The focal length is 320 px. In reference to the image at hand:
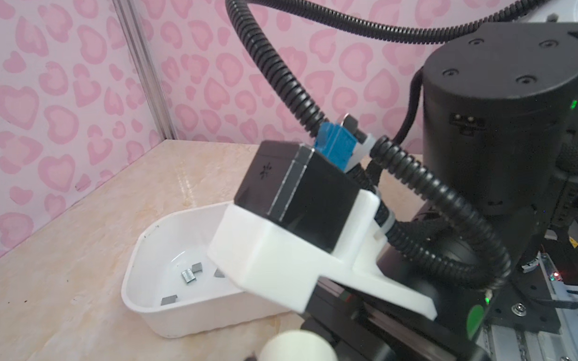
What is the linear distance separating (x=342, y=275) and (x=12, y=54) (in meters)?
0.729

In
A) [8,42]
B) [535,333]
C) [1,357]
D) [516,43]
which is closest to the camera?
[516,43]

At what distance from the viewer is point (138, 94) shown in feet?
2.707

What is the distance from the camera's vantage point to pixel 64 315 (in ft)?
1.358

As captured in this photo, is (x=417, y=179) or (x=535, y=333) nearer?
(x=417, y=179)

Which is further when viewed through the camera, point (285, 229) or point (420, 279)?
point (420, 279)

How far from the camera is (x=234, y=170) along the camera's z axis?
0.679 meters

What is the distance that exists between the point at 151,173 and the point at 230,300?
47.4 cm

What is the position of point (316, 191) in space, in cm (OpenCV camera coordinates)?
(0.9, 0.3, 9.7)

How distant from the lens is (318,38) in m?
0.670

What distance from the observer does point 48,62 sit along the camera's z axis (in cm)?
62.9

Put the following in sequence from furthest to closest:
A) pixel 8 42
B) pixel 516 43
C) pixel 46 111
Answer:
pixel 46 111 > pixel 8 42 > pixel 516 43

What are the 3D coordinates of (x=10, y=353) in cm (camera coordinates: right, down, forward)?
(-33.5, 19.6, 37.8)

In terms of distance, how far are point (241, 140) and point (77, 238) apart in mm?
433

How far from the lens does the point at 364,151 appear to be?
0.116 m

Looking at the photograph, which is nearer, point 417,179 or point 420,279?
point 417,179

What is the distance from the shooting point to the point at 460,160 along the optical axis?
0.134 meters

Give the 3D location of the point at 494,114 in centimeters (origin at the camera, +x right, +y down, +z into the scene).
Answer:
(7.5, -2.2, 11.5)

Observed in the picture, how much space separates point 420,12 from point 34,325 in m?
0.755

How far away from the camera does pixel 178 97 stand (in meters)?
0.860

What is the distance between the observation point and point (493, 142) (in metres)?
0.121

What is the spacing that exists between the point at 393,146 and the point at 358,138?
0.53 inches

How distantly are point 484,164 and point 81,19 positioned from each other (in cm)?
81.8
